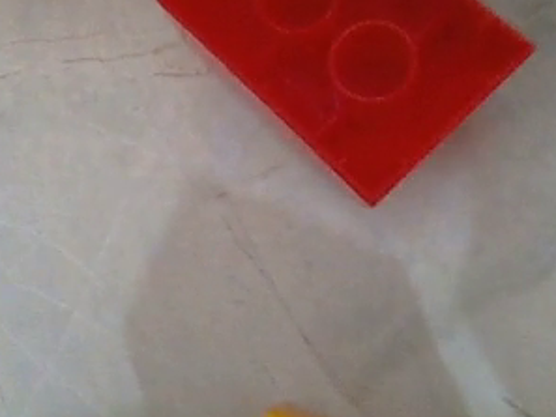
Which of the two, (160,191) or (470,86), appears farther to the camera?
(160,191)

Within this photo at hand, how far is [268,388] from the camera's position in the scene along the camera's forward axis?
0.407ft

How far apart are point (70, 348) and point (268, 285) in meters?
0.038

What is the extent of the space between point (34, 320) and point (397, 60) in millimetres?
79

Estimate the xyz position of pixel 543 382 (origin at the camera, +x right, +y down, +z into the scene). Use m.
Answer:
(0.041, 0.027, 0.118)

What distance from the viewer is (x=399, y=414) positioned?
0.395 feet

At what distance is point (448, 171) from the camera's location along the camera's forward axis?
0.415 ft

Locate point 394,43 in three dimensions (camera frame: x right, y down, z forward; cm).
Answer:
(1.7, -2.4, 10.9)

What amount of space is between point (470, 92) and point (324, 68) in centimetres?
2.1

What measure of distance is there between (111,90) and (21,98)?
19 mm

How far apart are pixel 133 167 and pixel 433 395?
0.215 feet

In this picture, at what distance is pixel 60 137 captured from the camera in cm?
13.8

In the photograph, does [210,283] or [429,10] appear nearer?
[429,10]

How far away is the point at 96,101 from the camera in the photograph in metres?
0.138

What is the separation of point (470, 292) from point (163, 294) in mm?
52

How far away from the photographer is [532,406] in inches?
4.65

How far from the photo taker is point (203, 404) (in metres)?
0.125

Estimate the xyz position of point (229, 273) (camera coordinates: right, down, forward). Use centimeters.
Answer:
(-0.9, 1.1, 12.9)

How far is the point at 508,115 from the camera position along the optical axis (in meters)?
0.127

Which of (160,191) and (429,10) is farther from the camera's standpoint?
(160,191)

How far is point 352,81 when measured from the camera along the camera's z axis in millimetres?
109
